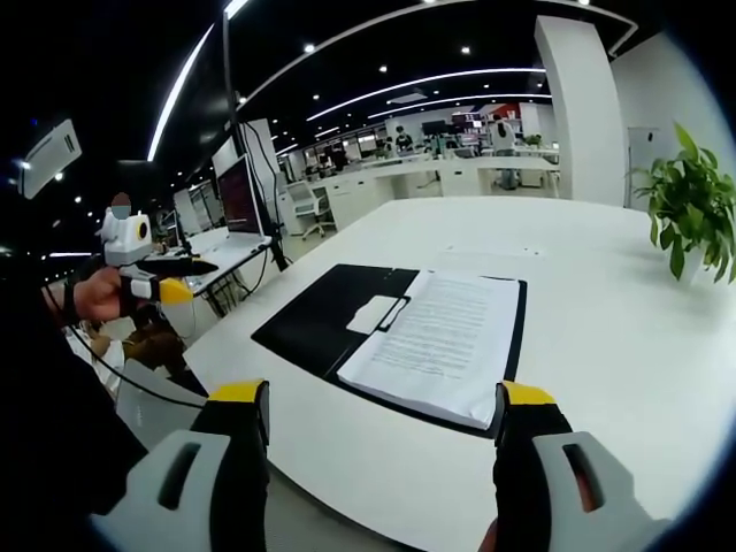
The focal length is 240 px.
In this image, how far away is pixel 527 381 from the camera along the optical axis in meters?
0.25

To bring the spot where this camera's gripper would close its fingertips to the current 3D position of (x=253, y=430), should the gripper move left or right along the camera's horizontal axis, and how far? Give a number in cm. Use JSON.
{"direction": "left", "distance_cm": 6.4}

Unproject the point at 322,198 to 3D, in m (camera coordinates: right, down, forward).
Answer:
(-0.762, -1.173, 3.216)

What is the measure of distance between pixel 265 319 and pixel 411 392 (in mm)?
395

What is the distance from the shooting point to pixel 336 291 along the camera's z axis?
0.55 metres

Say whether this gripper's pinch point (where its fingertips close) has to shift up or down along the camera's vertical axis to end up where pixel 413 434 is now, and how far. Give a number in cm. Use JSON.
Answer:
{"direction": "down", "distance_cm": 11.2}

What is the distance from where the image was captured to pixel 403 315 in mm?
413

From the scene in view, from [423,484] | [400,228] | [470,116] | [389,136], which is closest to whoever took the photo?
[423,484]

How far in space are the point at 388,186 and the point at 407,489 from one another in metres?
3.07

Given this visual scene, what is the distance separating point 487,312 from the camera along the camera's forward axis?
36.7 cm

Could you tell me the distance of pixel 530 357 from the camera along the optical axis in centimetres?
27.7

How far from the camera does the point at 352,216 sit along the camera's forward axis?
116.29 inches

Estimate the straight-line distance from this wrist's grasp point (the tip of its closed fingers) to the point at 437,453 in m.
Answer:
0.16

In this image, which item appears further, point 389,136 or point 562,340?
point 389,136

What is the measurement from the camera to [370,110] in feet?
16.34

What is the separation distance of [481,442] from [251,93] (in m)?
4.53

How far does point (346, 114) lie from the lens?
4901mm

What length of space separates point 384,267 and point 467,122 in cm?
505.3

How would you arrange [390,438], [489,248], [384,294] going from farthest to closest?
[489,248]
[384,294]
[390,438]

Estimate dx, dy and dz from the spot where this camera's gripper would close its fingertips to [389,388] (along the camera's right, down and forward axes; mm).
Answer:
(12, 73, 163)

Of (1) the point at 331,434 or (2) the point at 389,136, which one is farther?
(2) the point at 389,136

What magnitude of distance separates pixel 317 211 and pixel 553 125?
6.81 metres

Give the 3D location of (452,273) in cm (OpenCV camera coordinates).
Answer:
(15.9, -1.9, 49.7)

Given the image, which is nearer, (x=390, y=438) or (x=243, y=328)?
(x=390, y=438)

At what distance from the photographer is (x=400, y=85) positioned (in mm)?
3880

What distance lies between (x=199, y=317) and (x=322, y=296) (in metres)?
1.63

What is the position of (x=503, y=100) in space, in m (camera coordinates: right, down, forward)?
(3.508, -5.050, 4.677)
